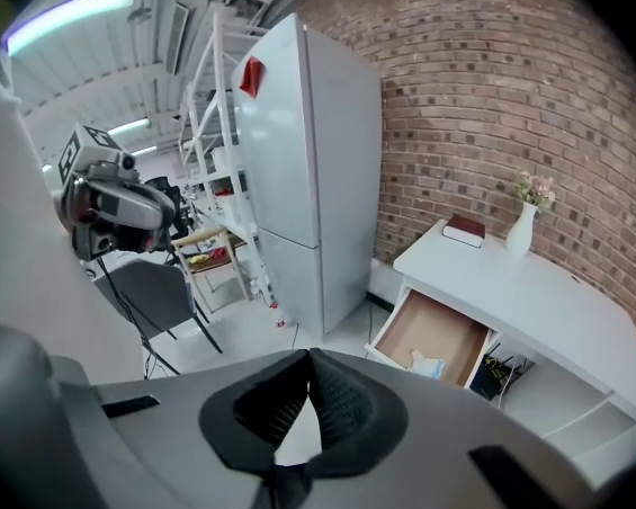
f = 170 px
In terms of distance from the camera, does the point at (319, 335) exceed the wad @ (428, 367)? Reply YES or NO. YES
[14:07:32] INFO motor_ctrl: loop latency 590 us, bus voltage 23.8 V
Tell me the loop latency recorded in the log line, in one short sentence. The loop latency was 590 us.
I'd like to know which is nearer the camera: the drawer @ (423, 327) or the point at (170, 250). Closer: the drawer @ (423, 327)
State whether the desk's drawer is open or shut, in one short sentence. The drawer is open.
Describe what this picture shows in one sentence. A wide-angle view past a black gripper shows a bright room with a tall pale fridge, a white desk against a brick wall, chairs and some robotic equipment.
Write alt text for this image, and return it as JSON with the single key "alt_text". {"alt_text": "Fisheye view from above a black gripper of a room with a tall fridge, a brick wall and a white desk holding flowers."}
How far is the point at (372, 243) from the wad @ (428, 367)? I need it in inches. Best guess: 32.5 in.
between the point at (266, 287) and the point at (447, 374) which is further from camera The farther one is the point at (266, 287).
